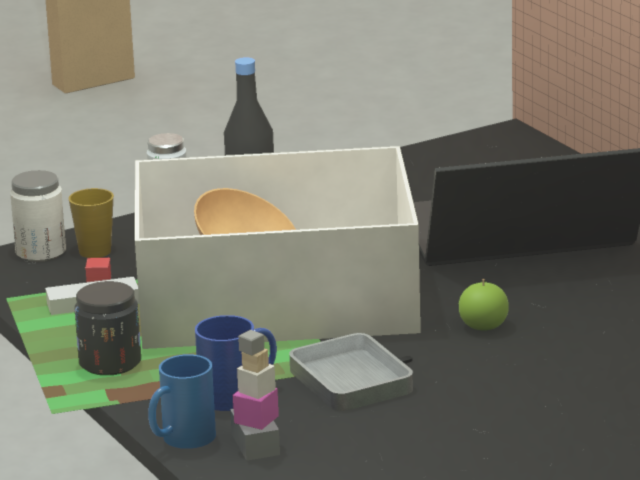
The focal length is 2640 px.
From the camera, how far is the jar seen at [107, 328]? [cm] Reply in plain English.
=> Its depth is about 366 centimeters.
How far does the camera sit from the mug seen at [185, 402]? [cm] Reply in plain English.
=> It's roughly 347 centimeters from the lens.
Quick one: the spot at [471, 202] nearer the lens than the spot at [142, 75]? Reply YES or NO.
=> YES.
